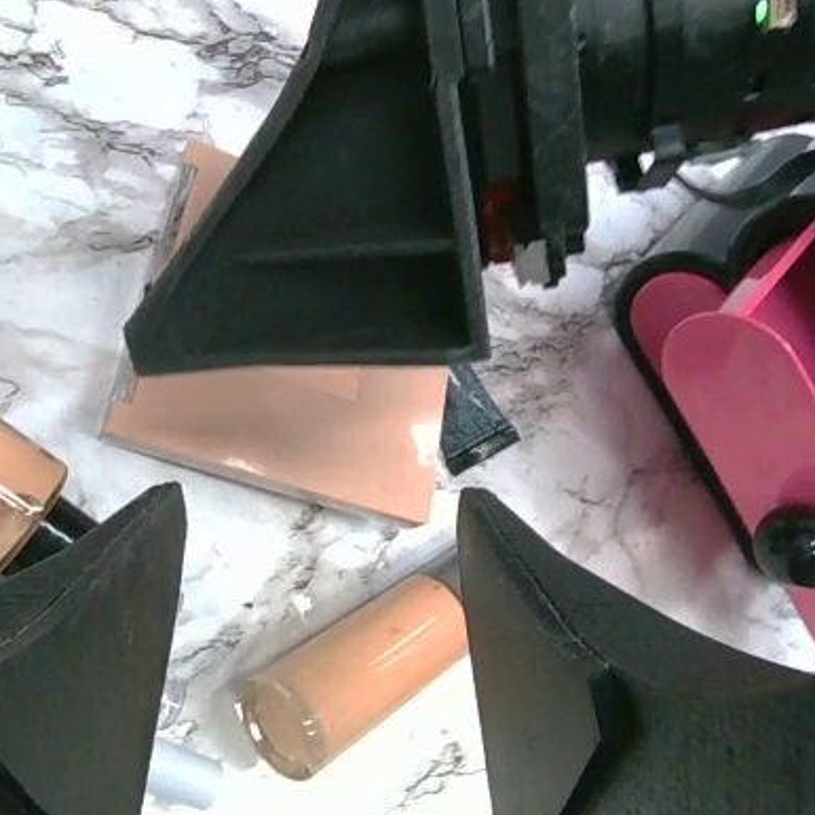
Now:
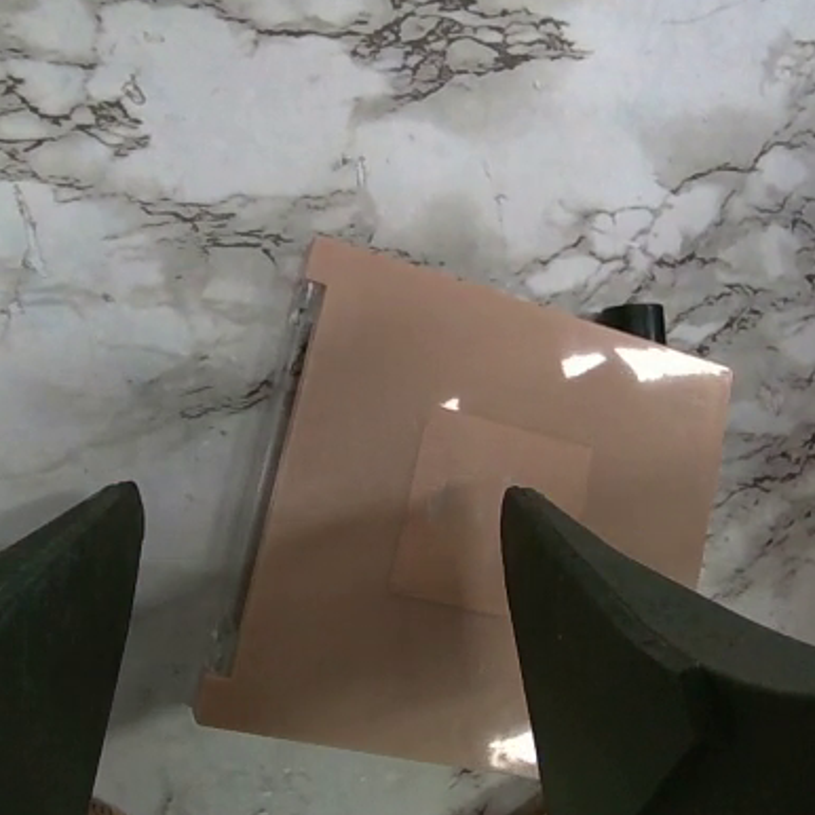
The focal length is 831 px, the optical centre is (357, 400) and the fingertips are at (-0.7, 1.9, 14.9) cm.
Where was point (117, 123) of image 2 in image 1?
[47, 66]
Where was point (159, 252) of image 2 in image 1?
[74, 145]
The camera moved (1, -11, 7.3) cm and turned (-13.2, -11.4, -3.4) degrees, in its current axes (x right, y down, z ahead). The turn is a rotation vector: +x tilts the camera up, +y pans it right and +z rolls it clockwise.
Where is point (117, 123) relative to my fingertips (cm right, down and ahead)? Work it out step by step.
Match in image 1: (47, 66)
Lens distortion: small
Corrected for the turn = (47, 66) rotated by (13.2, 11.4, 3.4) degrees = (225, -173)
Parallax in y = -173 − 123 = -296 px
Pixels from centre = -173 − 400 = -573 px
Depth = (focal length × move down − pixels from centre × move ahead) ÷ parallax = (831 × (-11) − (-573) × 7.3) ÷ (-296) = (-9141 − (-4182.9)) ÷ (-296) = -4958.1 ÷ (-296) = 16.8 cm
Right of the camera = (x − centre x) × depth ÷ focal length = (117 − 357) × 16.8 ÷ 831 = -4.9 cm
Down from the camera = (y − centre y) × depth ÷ focal length = (123 − 400) × 16.8 ÷ 831 = -5.6 cm
Offset = (right, down, depth) − fingertips = (-4.9, -5.6, 16.8) − (-0.7, 1.9, 14.9) = (-4.2, -7.5, 1.9) cm
Between the fingers? no
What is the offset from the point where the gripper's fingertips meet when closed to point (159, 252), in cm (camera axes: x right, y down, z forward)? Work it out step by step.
Match in image 1: (74, 145)
Lens distortion: small
Corrected for the turn = (74, 145) rotated by (13.2, 11.4, 3.4) degrees = (252, -80)
Parallax in y = -80 − 252 = -332 px
Pixels from centre = -80 − 400 = -480 px
Depth = (focal length × move down − pixels from centre × move ahead) ÷ parallax = (831 × (-11) − (-480) × 7.3) ÷ (-332) = (-9141 − (-3504)) ÷ (-332) = -5637 ÷ (-332) = 17.0 cm
Right of the camera = (x − centre x) × depth ÷ focal length = (159 − 357) × 17.0 ÷ 831 = -4.1 cm
Down from the camera = (y − centre y) × depth ÷ focal length = (252 − 400) × 17.0 ÷ 831 = -3.0 cm
Offset = (right, down, depth) − fingertips = (-4.1, -3.0, 17.0) − (-0.7, 1.9, 14.9) = (-3.4, -4.9, 2.1) cm
Between the fingers? no
